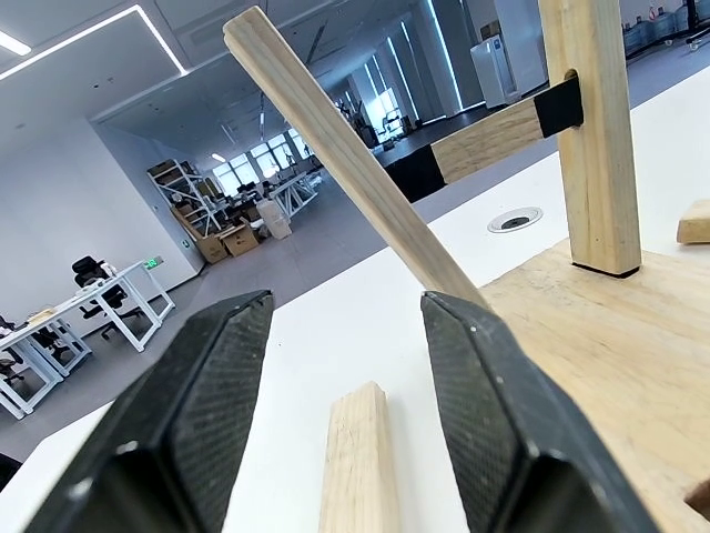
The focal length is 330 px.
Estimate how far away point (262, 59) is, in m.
0.151
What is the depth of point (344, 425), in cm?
20.4
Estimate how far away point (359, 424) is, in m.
0.199
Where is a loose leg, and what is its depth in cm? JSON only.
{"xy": [358, 466], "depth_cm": 17.3}
